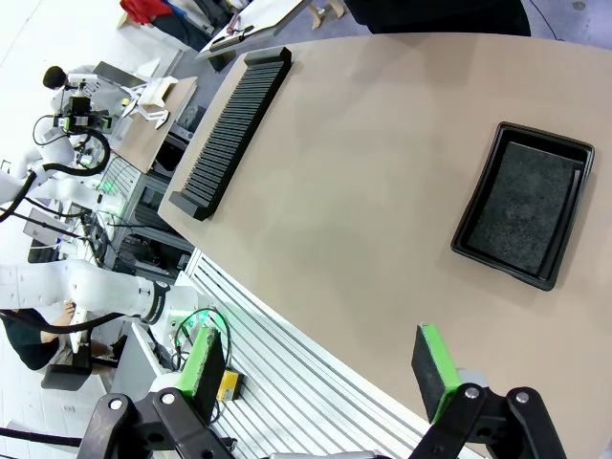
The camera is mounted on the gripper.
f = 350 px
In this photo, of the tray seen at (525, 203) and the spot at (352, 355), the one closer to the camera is the tray seen at (525, 203).
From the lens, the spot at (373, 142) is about 57 centimetres away.
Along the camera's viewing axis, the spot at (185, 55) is 431 centimetres out.
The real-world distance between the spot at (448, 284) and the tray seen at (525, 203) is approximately 14 centimetres.
